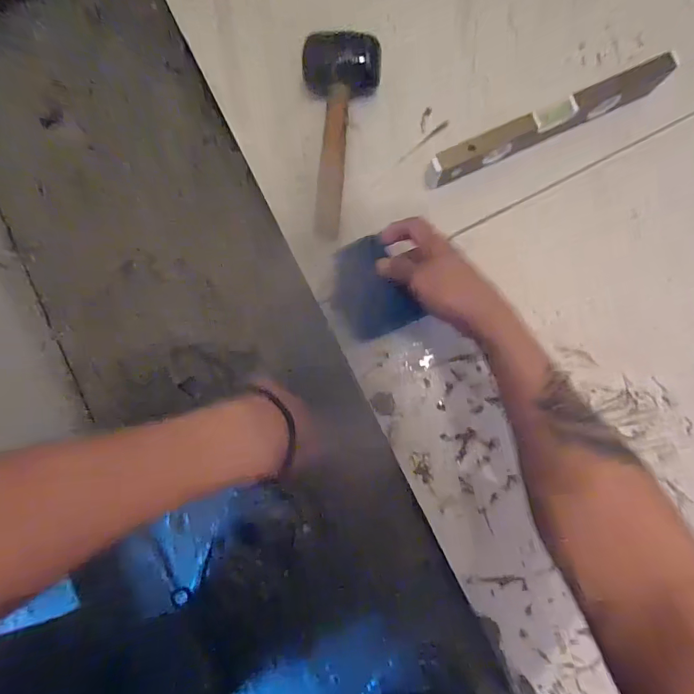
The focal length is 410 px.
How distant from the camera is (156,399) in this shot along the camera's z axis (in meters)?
0.504

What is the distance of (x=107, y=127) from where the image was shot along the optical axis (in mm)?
586

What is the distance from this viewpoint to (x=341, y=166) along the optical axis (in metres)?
0.505

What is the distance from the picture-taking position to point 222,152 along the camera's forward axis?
55.2 centimetres

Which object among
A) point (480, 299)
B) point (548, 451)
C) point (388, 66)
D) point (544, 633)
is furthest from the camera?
point (388, 66)

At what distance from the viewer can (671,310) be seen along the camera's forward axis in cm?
49.1

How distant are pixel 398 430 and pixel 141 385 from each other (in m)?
0.322

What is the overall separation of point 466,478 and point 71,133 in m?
0.713

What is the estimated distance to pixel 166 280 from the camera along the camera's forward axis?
536mm

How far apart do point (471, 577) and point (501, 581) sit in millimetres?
34

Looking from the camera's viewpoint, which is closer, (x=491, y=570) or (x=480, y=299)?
(x=480, y=299)

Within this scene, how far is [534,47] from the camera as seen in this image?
1.717 ft

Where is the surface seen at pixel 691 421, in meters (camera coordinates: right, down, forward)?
(0.402, 0.087, 0.481)

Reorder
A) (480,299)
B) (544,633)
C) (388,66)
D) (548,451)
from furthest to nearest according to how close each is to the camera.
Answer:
(388,66) → (544,633) → (480,299) → (548,451)

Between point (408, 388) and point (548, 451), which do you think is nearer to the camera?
point (548, 451)

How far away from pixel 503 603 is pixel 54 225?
76.0cm

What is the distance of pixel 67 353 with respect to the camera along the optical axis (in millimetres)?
553

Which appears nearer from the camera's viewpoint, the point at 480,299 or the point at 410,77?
the point at 480,299

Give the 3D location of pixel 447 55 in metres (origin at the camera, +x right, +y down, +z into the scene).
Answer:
(0.130, -0.378, 0.534)

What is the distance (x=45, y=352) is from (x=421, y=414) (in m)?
0.500

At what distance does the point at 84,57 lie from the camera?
1.919ft

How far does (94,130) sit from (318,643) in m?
0.757

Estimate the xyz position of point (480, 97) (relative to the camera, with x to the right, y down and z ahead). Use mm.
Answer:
(173, -324, 536)
